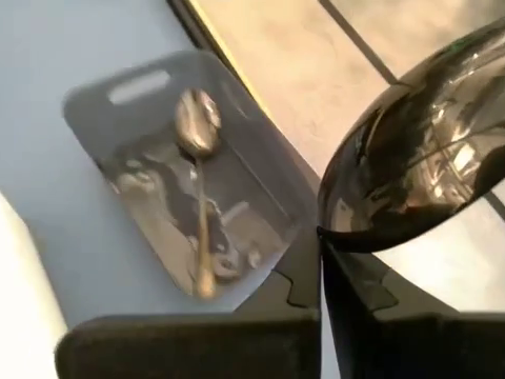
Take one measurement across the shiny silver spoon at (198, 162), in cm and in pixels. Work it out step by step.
Real size ≈ 18.3 cm
Endpoints: (198, 90), (198, 296)
Size in pixels = 296 - 90 = 206 px
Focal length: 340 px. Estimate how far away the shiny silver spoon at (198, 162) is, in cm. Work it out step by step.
Distance from the camera = focal length × real size / size in pixels = 340 × 18.3 / 206 = 30.2 cm
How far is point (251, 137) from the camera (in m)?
0.332
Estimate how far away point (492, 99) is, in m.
0.072
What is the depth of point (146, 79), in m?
0.301
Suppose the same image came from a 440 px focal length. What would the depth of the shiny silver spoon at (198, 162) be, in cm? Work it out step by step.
Distance from the camera = focal length × real size / size in pixels = 440 × 18.3 / 206 = 39.1 cm
